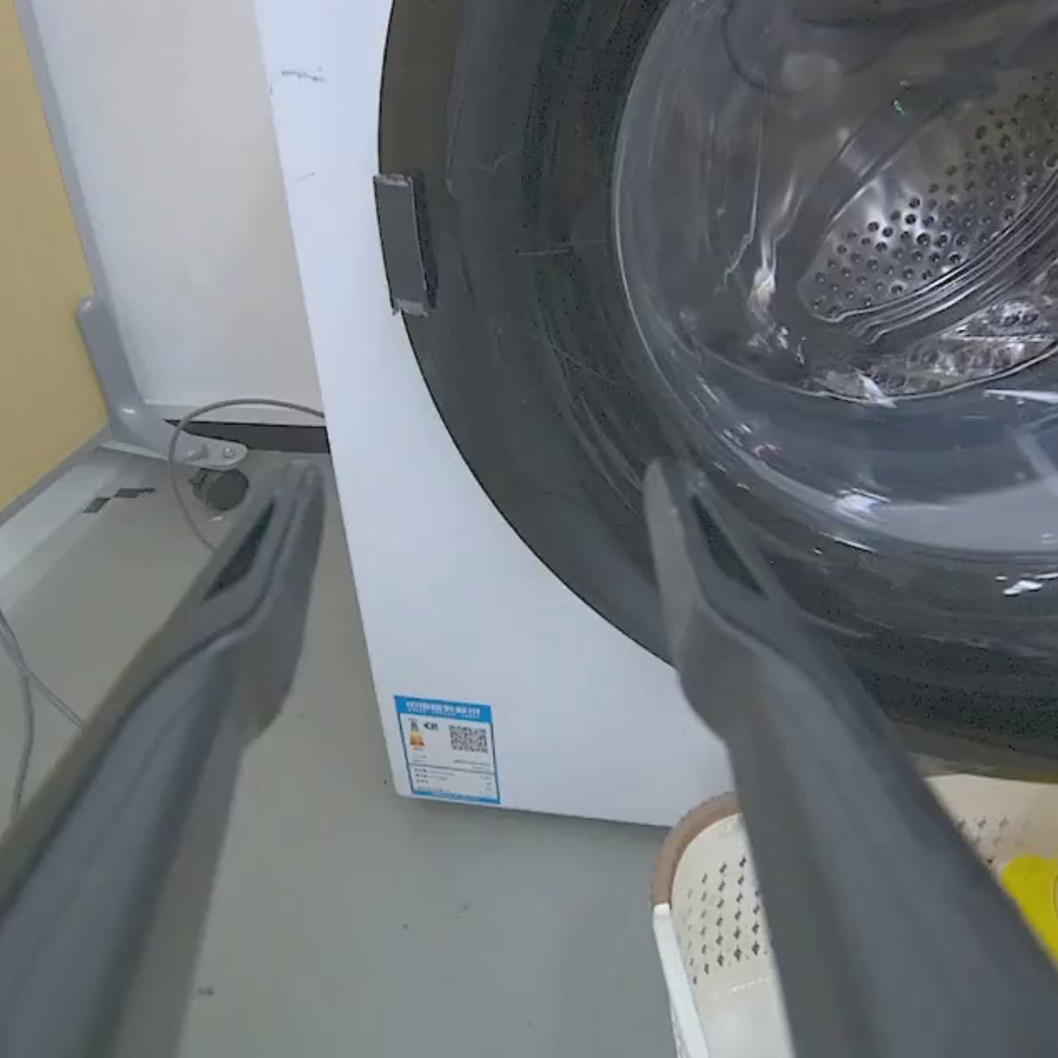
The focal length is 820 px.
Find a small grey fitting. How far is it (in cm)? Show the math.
Pixel: (404, 240)
Opposite edges: (397, 175), (415, 315)
Span in pixels = √((415 - 397)² + (315 - 175)²) = 141 px
Physical span ≈ 6.1 cm
Depth = focal length · physical span / span in pixels = 820 · 6.1 / 141 = 35.5 cm
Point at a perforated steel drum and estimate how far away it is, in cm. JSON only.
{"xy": [940, 227], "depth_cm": 39.3}
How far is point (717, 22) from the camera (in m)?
0.345
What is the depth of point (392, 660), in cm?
54.6
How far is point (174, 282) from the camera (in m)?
1.059
